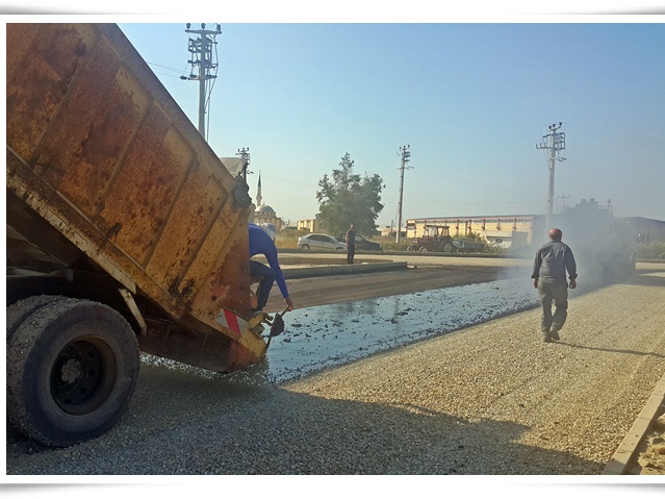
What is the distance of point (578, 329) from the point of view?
9690 mm

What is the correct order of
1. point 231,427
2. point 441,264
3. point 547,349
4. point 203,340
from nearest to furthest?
point 231,427
point 203,340
point 547,349
point 441,264

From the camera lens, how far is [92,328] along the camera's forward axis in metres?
4.26

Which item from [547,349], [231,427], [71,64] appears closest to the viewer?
[71,64]

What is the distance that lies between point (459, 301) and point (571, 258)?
16.1ft

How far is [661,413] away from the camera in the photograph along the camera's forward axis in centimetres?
543

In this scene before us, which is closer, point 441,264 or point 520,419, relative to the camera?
point 520,419

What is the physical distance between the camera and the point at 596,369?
6.99 m

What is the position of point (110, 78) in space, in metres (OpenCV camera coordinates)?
(-1.51, -1.16, 4.18)

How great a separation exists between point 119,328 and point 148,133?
4.71 feet

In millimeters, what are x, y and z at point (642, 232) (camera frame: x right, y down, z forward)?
(11163, -598, 21737)

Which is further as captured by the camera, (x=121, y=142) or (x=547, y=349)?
(x=547, y=349)

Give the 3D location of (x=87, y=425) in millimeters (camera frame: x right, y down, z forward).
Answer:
(-1700, 1224, 4277)

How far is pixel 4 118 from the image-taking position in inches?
149

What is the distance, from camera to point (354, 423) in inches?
191

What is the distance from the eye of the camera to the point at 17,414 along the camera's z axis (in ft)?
12.7

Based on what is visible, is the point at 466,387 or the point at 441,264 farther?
the point at 441,264

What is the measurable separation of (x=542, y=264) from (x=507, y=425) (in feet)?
15.3

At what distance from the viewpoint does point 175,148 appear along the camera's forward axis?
186 inches

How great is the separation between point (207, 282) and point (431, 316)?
6.69 m

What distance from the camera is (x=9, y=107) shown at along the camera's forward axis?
149 inches

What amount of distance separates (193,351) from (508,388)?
310 centimetres

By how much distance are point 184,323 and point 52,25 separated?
2490mm
